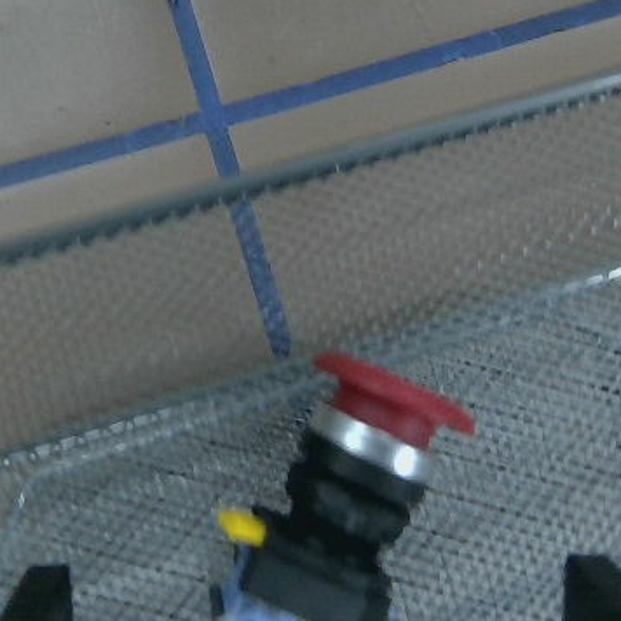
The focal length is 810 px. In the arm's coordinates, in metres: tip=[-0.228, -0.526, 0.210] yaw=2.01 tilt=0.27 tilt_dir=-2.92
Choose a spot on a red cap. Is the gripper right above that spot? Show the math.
Red cap: pixel (375, 396)
Where the gripper would land: (259, 492)
Offset right in the picture ~ 0.039 m
Offset up in the picture ~ 0.038 m
Picture right, in the arm's axes = (cos(yaw), sin(yaw)) = (cos(2.01), sin(2.01)) = (-0.425, 0.905)
Picture up, in the arm's axes = (-sin(yaw), cos(yaw)) = (-0.905, -0.425)
Move = offset right * picture right + offset up * picture up = 0.039 * (-0.425, 0.905) + 0.038 * (-0.905, -0.425) = (-0.051, 0.019) m
New position = tip + move = (-0.228, -0.526) + (-0.051, 0.019) = (-0.279, -0.507) m
Distance to move = sqrt((-0.051)**2 + 0.019**2) = 0.054 m
Lined up (within 0.02 m)? 0.054 >= 0.02, so no
